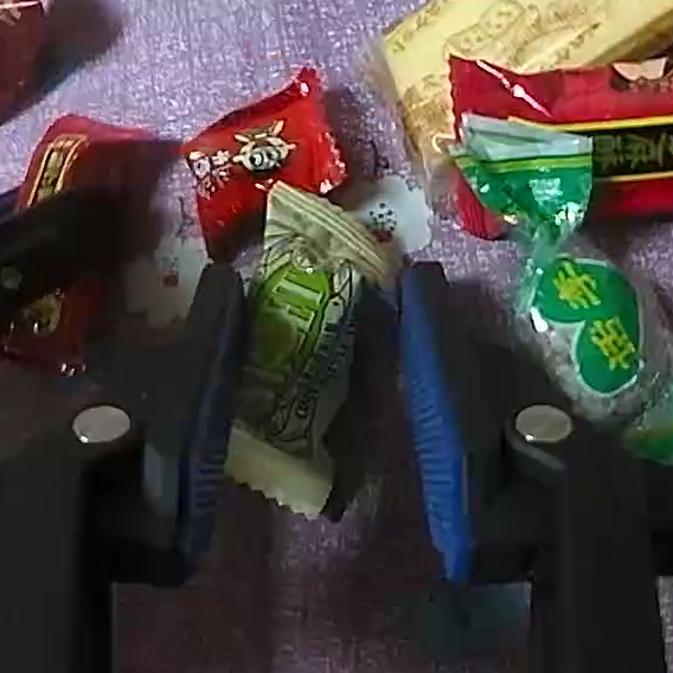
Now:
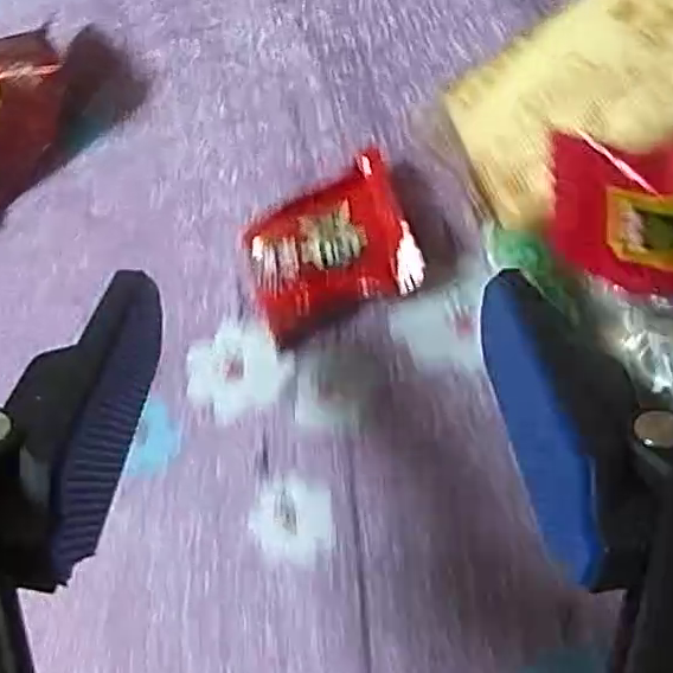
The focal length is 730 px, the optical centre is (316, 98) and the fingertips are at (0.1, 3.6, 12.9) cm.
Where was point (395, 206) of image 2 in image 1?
[324, 120]
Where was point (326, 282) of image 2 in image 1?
[253, 186]
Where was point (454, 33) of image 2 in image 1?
out of view
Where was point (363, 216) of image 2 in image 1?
[294, 129]
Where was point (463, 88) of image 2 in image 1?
[400, 31]
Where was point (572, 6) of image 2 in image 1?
out of view
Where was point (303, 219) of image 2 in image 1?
[240, 134]
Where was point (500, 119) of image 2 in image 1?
[429, 58]
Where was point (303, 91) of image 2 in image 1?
[256, 26]
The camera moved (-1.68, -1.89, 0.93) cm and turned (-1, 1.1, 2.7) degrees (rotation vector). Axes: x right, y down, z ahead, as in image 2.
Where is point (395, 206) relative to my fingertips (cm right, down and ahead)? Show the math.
Same point in image 1: (324, 120)
Lens distortion: small
Without the rotation = (324, 120) rotated by (1, -1.1, -2.7) degrees = (311, 107)
Shift in y = 107 - 206 = -99 px
Pixels from centre = 107 - 98 = 9 px
Depth = (focal length · move down - pixels from centre · move ahead) / shift = (730 · (-1.89) - 9 · 0.93) / (-99) = (-1379.7 - 8.37) / (-99) = -1388.07 / (-99) = 14.0 cm
Right of the camera = (x - centre x) · depth / focal length = (395 - 316) · 14.0 / 730 = 1.5 cm
Down from the camera = (y - centre y) · depth / focal length = (206 - 98) · 14.0 / 730 = 2.1 cm
Offset = (right, down, depth) - fingertips = (1.5, 2.1, 14.0) - (0.1, 3.6, 12.9) = (1.4, -1.5, 1.1) cm
Between the fingers? maybe
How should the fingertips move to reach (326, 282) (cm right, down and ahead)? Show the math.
Same point in image 1: (253, 186)
Lens distortion: small
Without the rotation = (253, 186) rotated by (1, -1.1, -2.7) degrees = (243, 176)
Shift in y = 176 - 282 = -106 px
Pixels from centre = 176 - 98 = 78 px
Depth = (focal length · move down - pixels from centre · move ahead) / shift = (730 · (-1.89) - 78 · 0.93) / (-106) = (-1379.7 - 72.54) / (-106) = -1452.24 / (-106) = 13.7 cm
Right of the camera = (x - centre x) · depth / focal length = (326 - 316) · 13.7 / 730 = 0.2 cm
Down from the camera = (y - centre y) · depth / focal length = (282 - 98) · 13.7 / 730 = 3.5 cm
Offset = (right, down, depth) - fingertips = (0.2, 3.5, 13.7) - (0.1, 3.6, 12.9) = (0.1, -0.1, 0.8) cm
Between the fingers? maybe
